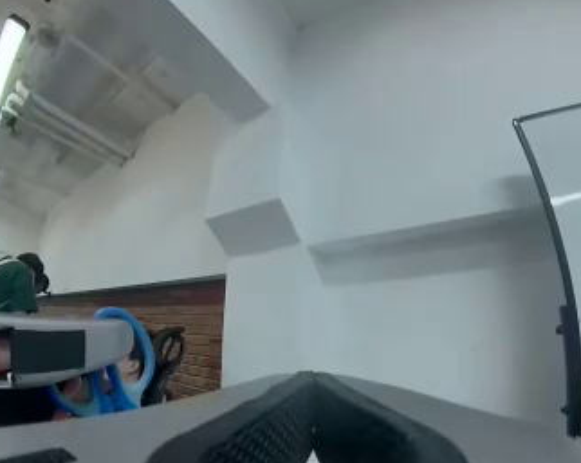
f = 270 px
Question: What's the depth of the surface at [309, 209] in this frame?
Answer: 113 centimetres

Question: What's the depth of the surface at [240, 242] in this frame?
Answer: 119 centimetres

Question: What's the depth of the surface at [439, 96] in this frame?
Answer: 98 centimetres

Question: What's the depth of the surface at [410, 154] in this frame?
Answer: 97 centimetres

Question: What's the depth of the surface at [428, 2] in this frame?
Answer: 121 centimetres

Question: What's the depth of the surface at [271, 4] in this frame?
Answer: 144 centimetres

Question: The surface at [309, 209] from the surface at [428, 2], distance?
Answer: 147 centimetres

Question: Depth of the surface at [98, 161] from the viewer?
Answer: 309 centimetres

